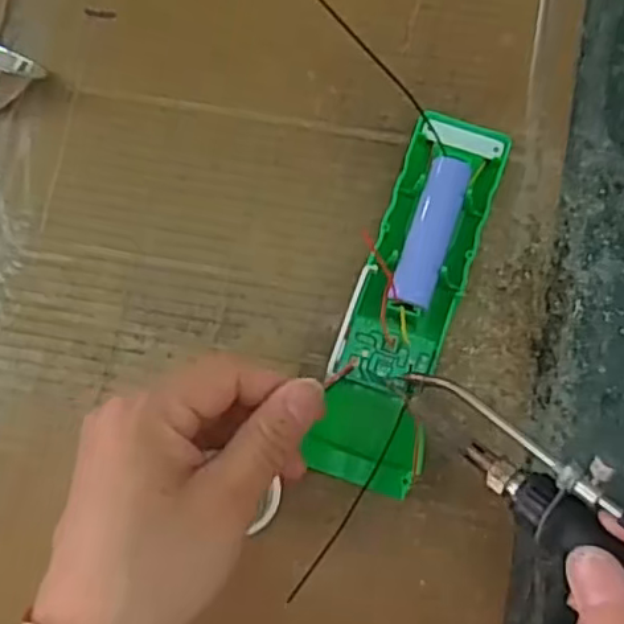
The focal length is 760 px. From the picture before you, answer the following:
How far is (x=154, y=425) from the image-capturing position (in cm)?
25.2

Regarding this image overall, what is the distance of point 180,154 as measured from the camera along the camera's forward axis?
35.1cm

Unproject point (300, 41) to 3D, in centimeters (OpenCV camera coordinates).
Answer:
(-0.5, -12.5, 35.0)

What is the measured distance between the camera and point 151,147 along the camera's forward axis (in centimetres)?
35.3

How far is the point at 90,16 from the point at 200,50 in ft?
0.181

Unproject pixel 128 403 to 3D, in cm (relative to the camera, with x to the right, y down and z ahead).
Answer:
(-5.9, 3.0, 25.4)

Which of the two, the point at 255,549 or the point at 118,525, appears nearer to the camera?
the point at 118,525

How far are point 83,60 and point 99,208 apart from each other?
72 mm

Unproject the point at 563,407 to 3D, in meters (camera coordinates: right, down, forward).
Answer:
(0.109, 0.041, 0.326)

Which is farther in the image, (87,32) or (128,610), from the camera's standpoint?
(87,32)

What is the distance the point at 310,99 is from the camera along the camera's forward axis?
348 mm

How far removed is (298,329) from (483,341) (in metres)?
0.081

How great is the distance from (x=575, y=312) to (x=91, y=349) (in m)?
0.213

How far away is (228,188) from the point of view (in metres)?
0.348

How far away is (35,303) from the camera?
0.348 m

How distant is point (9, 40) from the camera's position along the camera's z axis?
1.178ft

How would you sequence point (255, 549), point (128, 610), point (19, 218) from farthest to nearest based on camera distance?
point (19, 218), point (255, 549), point (128, 610)

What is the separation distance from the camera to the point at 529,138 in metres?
0.334

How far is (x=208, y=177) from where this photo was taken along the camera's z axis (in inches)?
13.73

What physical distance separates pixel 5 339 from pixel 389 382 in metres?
0.171

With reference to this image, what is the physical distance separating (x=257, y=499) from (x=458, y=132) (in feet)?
0.578

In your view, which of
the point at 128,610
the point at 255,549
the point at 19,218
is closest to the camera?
the point at 128,610
